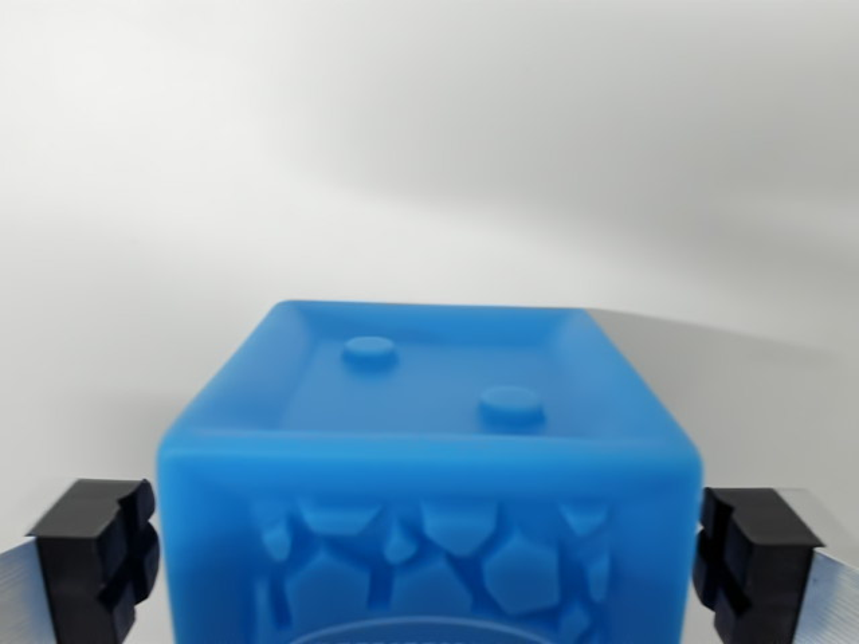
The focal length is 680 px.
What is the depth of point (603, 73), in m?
0.107
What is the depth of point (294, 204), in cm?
11.3
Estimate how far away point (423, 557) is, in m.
0.072
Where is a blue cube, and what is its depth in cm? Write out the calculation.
Position in the image: (395, 472)
Edge pixels: (160, 472), (699, 472)
Apparent span = 699 − 160 = 539 px
Physical span ≈ 5.5 cm
Distance = focal length × physical span ÷ apparent span = 680 × 5.5 ÷ 539 = 6.9 cm
